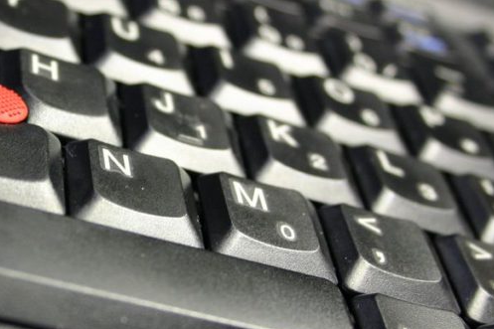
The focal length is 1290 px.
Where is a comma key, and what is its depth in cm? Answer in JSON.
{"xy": [386, 256], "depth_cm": 15.7}
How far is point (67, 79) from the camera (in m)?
0.159
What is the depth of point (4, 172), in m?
0.142
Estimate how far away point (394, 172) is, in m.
0.173
